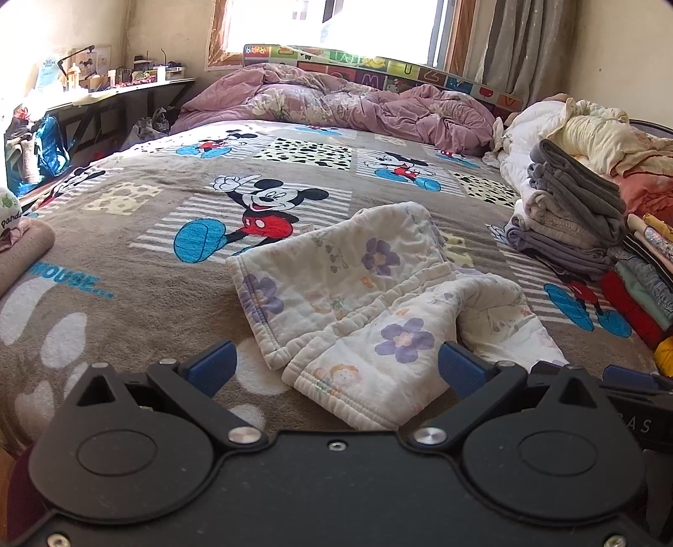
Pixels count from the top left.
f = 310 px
Prompt: Can you see a bed? Answer yes or no.
Response: Yes

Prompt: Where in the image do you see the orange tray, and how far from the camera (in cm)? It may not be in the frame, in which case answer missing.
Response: missing

Prompt: Which has the larger depth value, pixel (137, 234) or pixel (95, 258)?
Response: pixel (137, 234)

